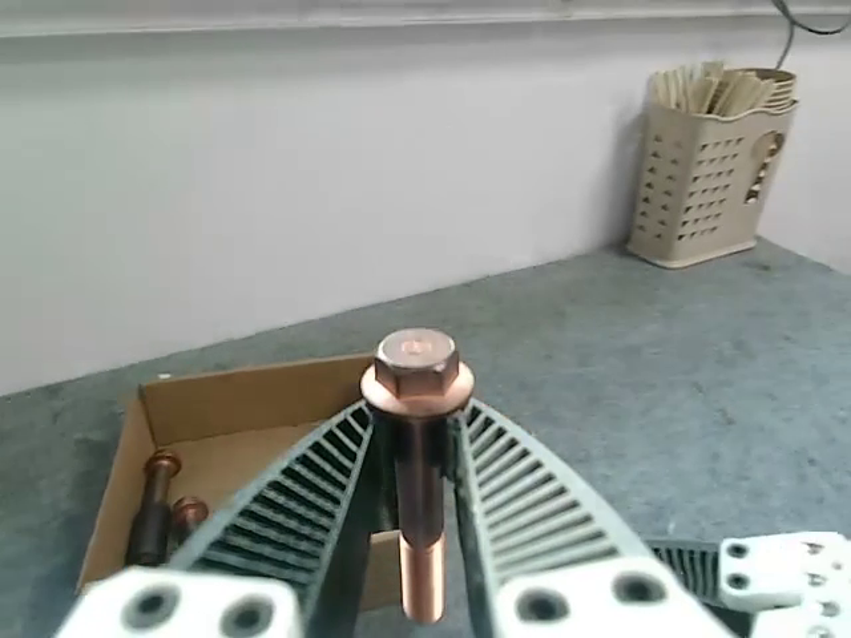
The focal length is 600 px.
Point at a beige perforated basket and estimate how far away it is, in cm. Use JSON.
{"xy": [712, 165], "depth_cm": 58.5}
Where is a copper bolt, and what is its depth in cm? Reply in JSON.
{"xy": [419, 493], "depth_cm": 12.1}
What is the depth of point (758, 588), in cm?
14.8
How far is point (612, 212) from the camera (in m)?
0.655
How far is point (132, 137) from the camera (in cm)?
40.3
